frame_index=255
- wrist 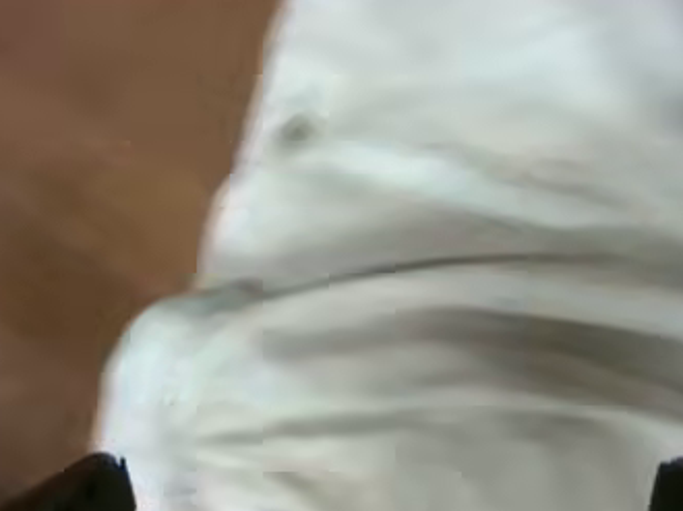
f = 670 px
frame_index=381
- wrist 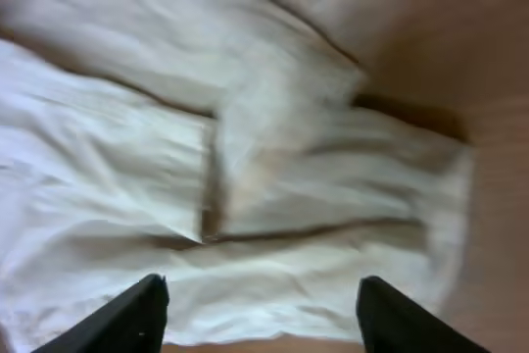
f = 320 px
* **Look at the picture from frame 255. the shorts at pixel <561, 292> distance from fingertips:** 21 centimetres.
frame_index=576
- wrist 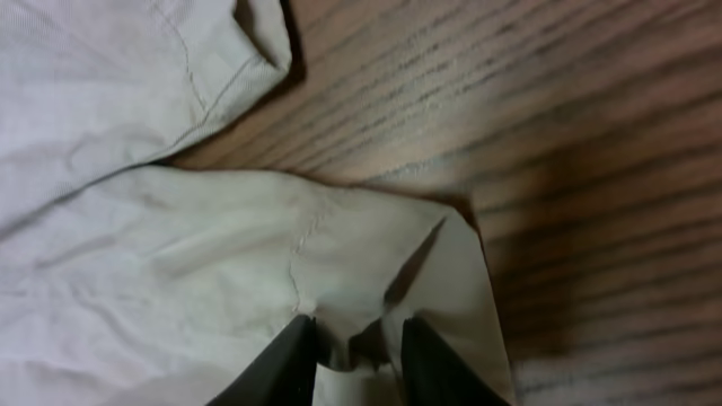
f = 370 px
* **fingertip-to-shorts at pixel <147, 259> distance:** 8 centimetres.
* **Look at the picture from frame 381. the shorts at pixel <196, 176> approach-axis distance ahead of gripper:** 15 centimetres.
